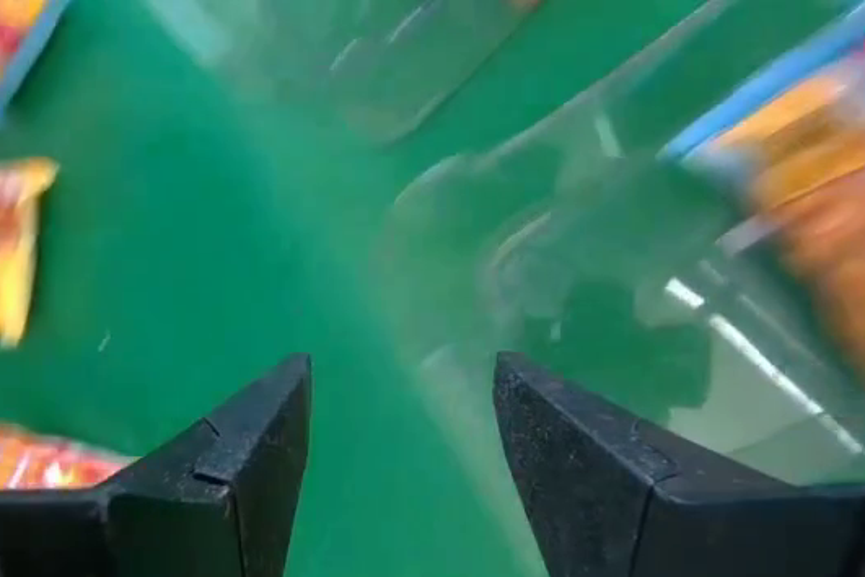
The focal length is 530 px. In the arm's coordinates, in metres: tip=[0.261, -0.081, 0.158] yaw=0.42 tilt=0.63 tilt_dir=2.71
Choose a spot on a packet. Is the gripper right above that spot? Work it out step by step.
Packet: at (26, 462)
Going straight down, the gripper lands at: (529, 363)
Offset right in the picture ≈ -0.297 m
Offset up in the picture ≈ -0.064 m
Picture right, in the arm's axes = (cos(yaw), sin(yaw)) = (cos(0.42), sin(0.42)) = (0.913, 0.408)
Picture up, in the arm's axes = (-sin(yaw), cos(yaw)) = (-0.408, 0.913)
Move = offset right × picture right + offset up × picture up = -0.297 × (0.913, 0.408) + (-0.064) × (-0.408, 0.913) = (-0.245, -0.180) m
New position = tip + move = (0.261, -0.081) + (-0.245, -0.180) = (0.016, -0.261) m
Length of the move = √((-0.245)² + (-0.180)²) = 0.304 m
Lined up (within 0.02 m)? 0.304 ≥ 0.02, so no
